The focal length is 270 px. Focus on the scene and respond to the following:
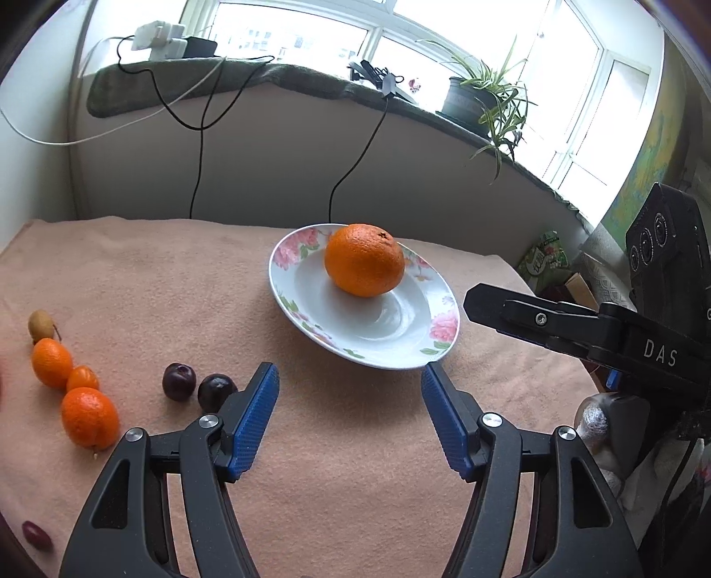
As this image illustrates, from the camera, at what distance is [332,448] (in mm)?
153

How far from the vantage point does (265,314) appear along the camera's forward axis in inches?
8.49

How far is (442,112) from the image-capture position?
49.4 centimetres

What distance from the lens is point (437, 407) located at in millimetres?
94

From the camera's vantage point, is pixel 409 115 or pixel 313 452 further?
pixel 409 115

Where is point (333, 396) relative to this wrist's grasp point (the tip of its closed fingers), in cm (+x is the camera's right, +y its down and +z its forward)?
(-1.1, 3.6, 5.3)

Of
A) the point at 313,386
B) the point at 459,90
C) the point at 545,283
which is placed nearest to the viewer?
the point at 313,386

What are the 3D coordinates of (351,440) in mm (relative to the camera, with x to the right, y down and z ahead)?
(1, 95, 162)

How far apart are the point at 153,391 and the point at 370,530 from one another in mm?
161

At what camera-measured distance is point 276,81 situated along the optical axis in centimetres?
28.2

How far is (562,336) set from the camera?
80 mm

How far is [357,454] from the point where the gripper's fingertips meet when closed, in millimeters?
71

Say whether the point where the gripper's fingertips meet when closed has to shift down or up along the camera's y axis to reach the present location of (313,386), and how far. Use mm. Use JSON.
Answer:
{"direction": "down", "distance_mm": 29}

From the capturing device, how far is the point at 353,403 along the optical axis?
0.18 metres

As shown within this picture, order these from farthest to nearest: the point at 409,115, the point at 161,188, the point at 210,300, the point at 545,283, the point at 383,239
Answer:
the point at 545,283, the point at 409,115, the point at 161,188, the point at 383,239, the point at 210,300

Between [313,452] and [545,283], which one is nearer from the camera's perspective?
[313,452]

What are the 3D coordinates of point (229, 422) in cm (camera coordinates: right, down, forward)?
(-3.8, 4.0, 7.3)

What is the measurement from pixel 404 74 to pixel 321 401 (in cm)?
132.0

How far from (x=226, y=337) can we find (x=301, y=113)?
0.33 metres

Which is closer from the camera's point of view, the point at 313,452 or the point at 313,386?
the point at 313,452

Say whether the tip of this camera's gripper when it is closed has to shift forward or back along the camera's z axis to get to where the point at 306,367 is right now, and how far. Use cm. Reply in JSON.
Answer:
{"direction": "forward", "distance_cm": 6.4}

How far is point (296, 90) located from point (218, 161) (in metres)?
0.16

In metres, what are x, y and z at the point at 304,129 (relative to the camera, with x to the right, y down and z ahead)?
(-0.069, -0.249, 0.352)

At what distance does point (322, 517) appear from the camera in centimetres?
11.7

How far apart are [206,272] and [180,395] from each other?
125 mm

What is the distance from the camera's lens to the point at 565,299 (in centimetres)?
65.8

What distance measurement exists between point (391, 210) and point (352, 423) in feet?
1.41
